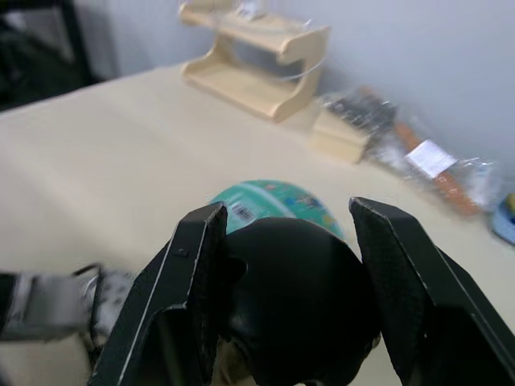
What's the actual width across the white label @ [428, 157] (inches)? Answer in a sentence.

The span of the white label @ [428, 157] from edge to edge is 2.4 in.

Distance of the white label @ [428, 157] from the lens (inches)? Answer in a sentence.

The camera's distance to the white label @ [428, 157] comes out to 21.5 in.

